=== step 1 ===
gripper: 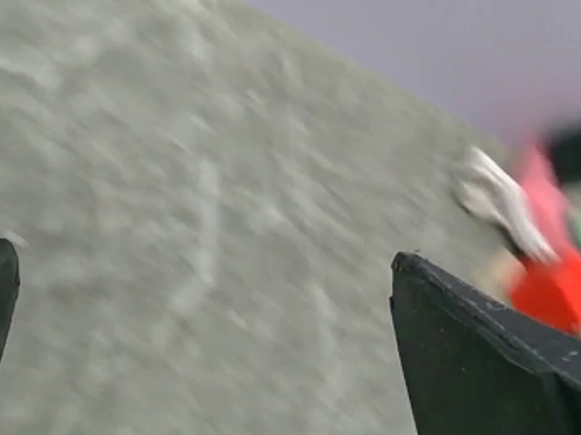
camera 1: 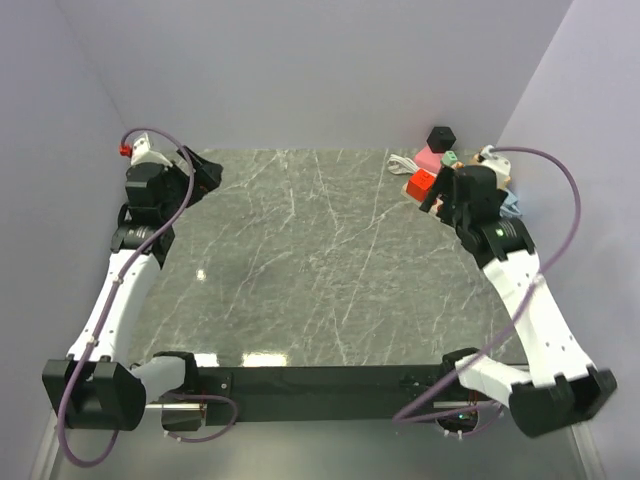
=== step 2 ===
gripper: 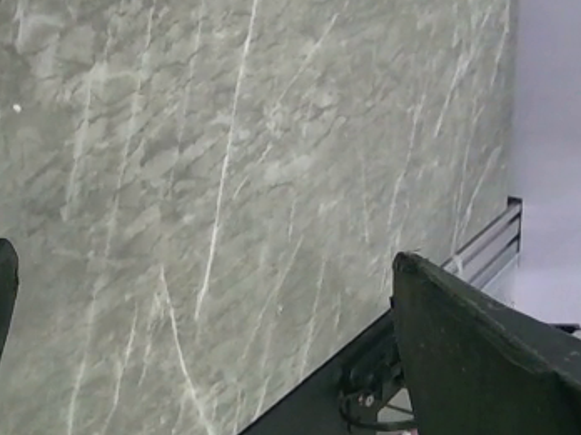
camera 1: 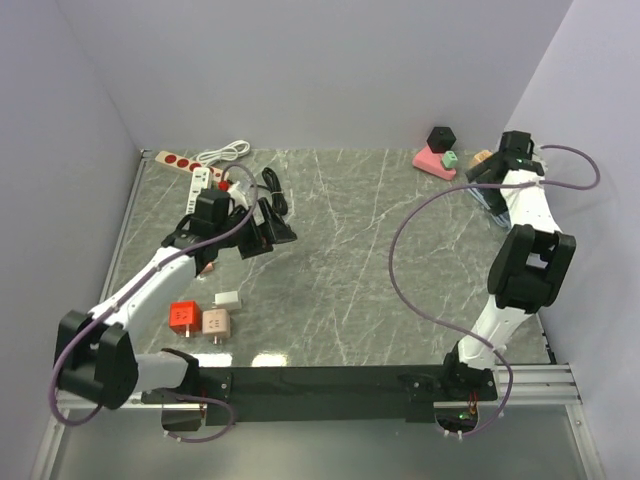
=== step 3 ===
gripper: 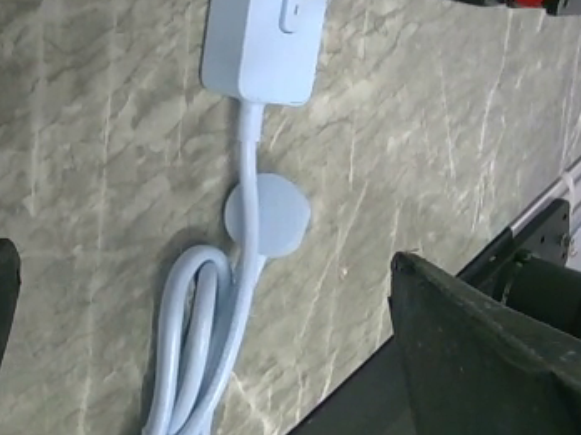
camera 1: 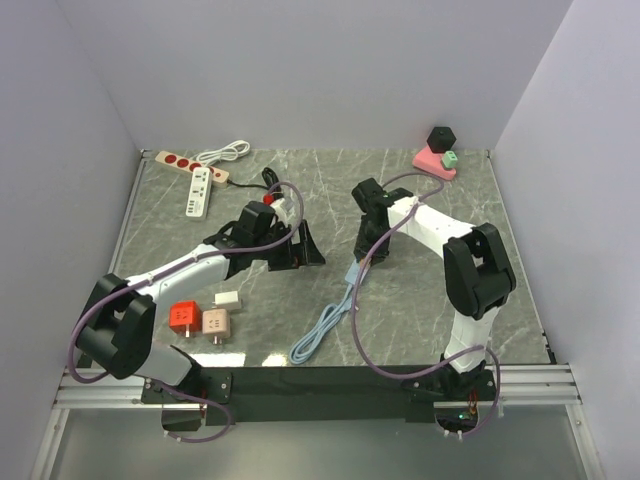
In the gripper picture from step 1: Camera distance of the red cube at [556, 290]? ~65.0 centimeters
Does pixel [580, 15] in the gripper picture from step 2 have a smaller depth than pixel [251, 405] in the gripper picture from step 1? no
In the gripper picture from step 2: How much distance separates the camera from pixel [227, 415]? ~43.9 centimeters
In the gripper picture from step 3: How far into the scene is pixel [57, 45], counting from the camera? ~21.9 centimeters
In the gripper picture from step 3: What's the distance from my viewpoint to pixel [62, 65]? ~22.3 centimeters
